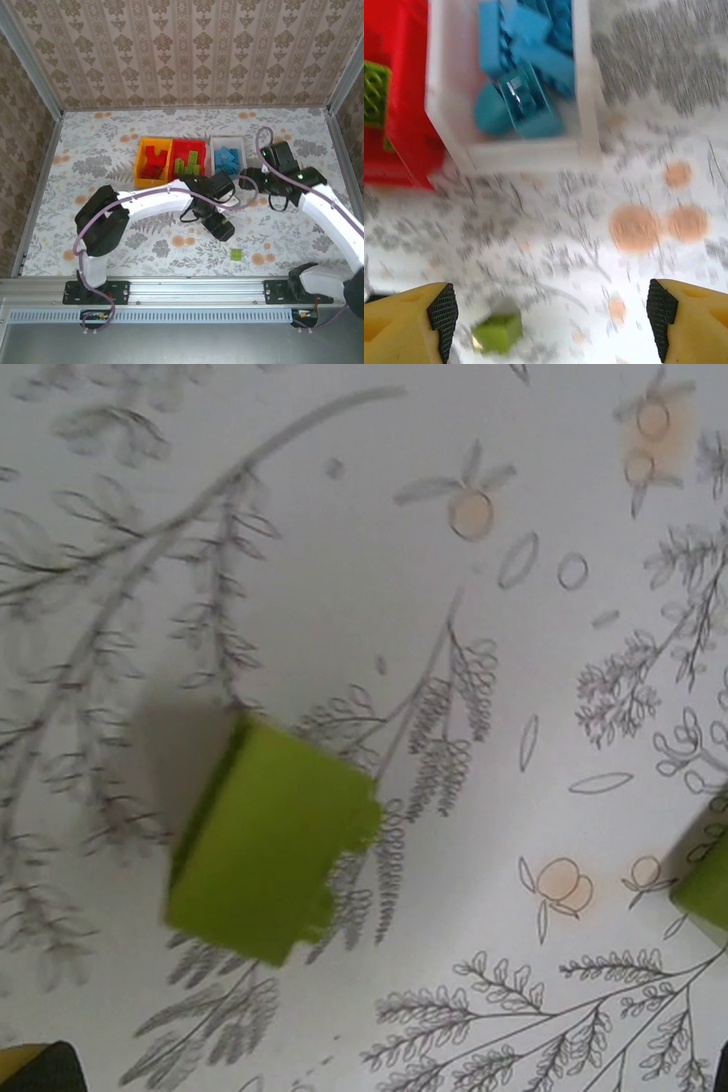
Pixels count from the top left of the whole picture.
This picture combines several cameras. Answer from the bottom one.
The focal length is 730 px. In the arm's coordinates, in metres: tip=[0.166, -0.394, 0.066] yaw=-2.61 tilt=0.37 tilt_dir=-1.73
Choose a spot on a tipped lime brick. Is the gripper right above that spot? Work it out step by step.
Tipped lime brick: at (272, 838)
Where the gripper would land: (334, 946)
Error right in the image ≈ -0.013 m
Error up in the image ≈ 0.029 m
Image right, in the arm's axes = (cos(yaw), sin(yaw)) = (cos(-2.61), sin(-2.61)) = (-0.862, -0.507)
Image up, in the arm's axes = (-sin(yaw), cos(yaw)) = (0.507, -0.862)
Move = error right × image right + error up × image up = -0.013 × (-0.862, -0.507) + 0.029 × (0.507, -0.862) = (0.026, -0.018) m
Target = tip + move = (0.166, -0.394) + (0.026, -0.018) = (0.192, -0.412) m
Length of the move = √(0.026² + (-0.018)²) = 0.032 m
Lined up (within 0.02 m)? 0.032 ≥ 0.02, so no
